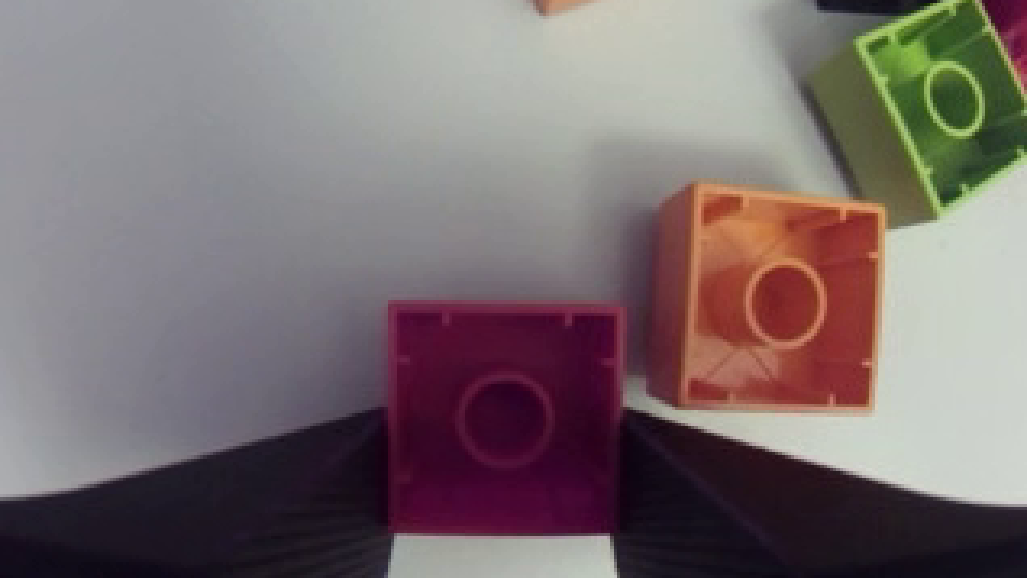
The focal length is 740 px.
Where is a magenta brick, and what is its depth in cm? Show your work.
Position in the image: (502, 369)
Edge pixels: (505, 305), (505, 534)
Apparent size = 534 - 305 = 229 px
Physical size ≈ 3.2 cm
Distance = focal length · physical size / apparent size = 740 · 3.2 / 229 = 10.3 cm
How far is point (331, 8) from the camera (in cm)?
12.4
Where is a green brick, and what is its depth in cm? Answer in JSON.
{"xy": [918, 95], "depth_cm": 10.7}
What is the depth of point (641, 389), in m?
0.12
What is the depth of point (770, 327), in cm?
10.5
